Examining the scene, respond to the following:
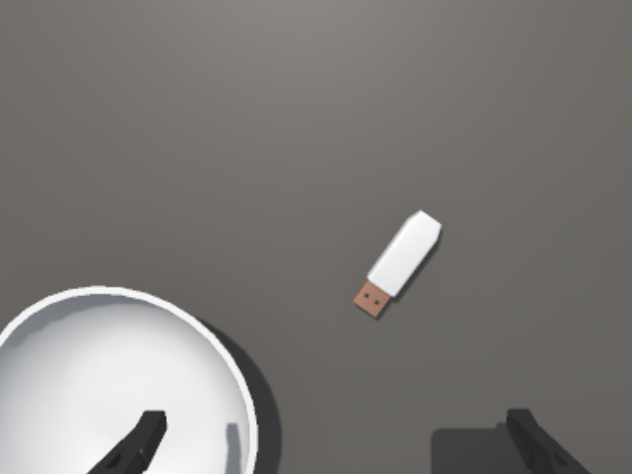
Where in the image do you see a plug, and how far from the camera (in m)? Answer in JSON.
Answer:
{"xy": [398, 262], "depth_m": 0.208}

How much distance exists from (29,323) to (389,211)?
157 mm

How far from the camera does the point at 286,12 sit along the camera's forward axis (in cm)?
21.2

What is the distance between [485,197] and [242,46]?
0.390 feet

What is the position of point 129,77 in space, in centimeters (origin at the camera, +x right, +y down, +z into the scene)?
(-7.9, -6.8, 22.2)

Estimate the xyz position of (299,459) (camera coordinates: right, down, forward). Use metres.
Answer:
(-0.007, 0.105, 0.235)

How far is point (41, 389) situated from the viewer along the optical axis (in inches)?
9.15

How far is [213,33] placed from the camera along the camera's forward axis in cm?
21.6

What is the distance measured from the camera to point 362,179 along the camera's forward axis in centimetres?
21.6

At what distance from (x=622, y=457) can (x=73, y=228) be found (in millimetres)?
266

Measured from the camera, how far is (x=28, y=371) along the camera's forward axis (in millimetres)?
227

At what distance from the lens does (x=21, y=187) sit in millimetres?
234

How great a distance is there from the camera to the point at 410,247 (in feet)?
0.680

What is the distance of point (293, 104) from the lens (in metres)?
0.216

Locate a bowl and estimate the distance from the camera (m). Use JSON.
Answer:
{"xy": [99, 391], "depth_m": 0.238}
